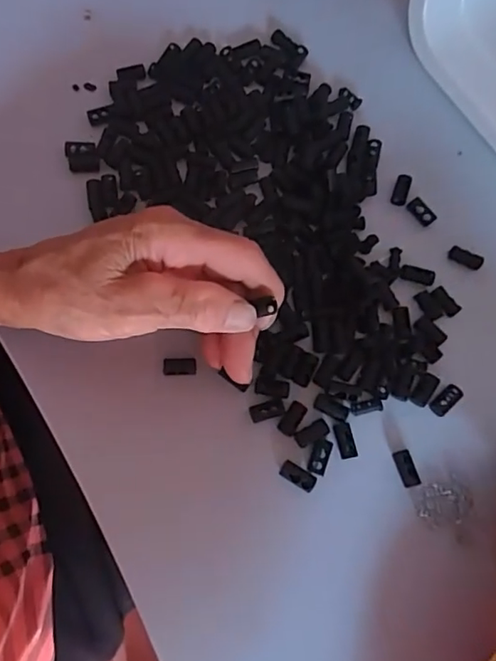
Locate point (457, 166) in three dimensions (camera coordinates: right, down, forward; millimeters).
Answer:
(131, -106, 347)

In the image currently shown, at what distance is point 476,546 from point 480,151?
0.762ft

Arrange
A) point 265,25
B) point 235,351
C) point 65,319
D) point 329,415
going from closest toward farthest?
point 65,319
point 235,351
point 329,415
point 265,25

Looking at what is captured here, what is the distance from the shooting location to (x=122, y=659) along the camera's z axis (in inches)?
36.57

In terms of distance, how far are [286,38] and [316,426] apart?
247 millimetres

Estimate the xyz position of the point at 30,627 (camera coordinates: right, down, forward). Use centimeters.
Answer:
(-14.2, 18.8, 35.7)

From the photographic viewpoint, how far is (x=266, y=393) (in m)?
0.301

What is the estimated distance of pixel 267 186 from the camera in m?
0.324

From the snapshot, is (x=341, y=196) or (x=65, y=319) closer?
(x=65, y=319)

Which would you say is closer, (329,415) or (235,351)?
(235,351)

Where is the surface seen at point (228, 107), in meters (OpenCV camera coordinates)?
(-0.013, -0.144, 0.331)

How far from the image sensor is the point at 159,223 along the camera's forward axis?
0.231 m

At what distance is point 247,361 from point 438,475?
0.404 ft

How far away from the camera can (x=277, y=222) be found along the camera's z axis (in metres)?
0.318

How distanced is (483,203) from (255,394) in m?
0.187

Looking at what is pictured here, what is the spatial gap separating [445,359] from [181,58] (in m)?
0.247

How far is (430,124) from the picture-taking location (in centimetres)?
34.8

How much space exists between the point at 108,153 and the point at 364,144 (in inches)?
6.32

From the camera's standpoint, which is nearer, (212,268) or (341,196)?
(212,268)

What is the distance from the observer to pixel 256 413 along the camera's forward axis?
299 millimetres

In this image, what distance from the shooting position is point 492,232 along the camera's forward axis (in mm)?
340

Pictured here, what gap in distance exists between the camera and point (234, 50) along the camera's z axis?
0.338 metres

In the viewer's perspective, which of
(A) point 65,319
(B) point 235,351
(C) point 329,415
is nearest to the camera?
(A) point 65,319
